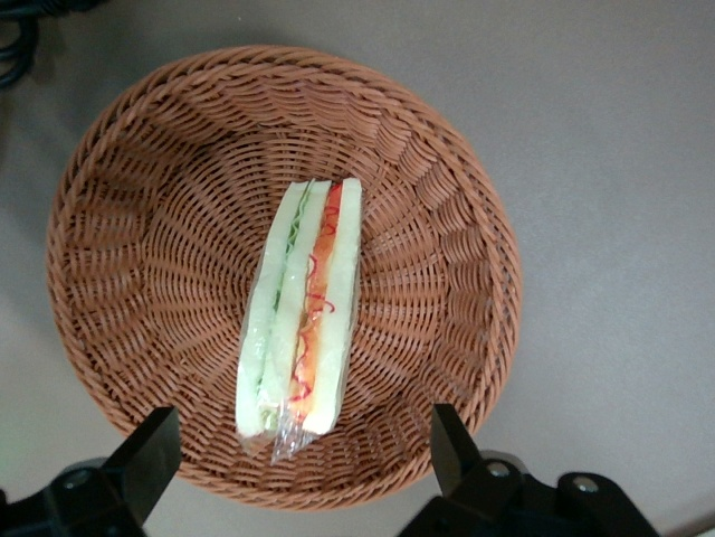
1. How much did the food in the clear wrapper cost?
Can't tell from the photo
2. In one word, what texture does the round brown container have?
Woven
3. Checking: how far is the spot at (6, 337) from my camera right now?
35.0cm
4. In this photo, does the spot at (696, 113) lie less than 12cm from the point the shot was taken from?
Nope
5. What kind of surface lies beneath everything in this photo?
A plain, smooth grey surface
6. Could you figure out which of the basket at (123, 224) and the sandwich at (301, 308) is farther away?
The basket
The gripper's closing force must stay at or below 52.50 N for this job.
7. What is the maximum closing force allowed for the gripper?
The maximum closing force allowed is 52.50 N.
